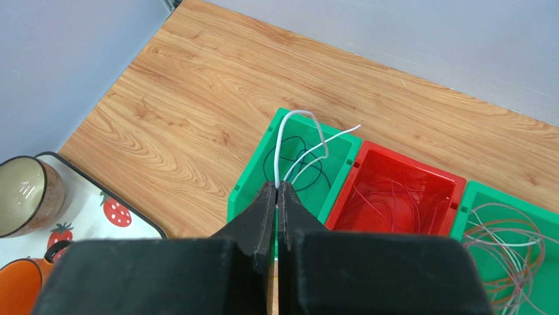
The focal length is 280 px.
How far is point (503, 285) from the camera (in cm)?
32.9
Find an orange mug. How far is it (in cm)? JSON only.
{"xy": [24, 274], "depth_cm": 39.4}
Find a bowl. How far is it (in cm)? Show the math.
Pixel: (32, 186)
Edge pixels: (32, 157), (32, 230)
Apparent size = 230 − 157 = 73 px
Real size ≈ 11.6 cm
Distance from the camera = focal length × real size / apparent size = 280 × 11.6 / 73 = 44.5 cm
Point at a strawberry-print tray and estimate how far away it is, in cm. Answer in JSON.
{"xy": [96, 215], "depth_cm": 46.8}
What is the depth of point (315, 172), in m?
0.425
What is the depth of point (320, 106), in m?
0.464
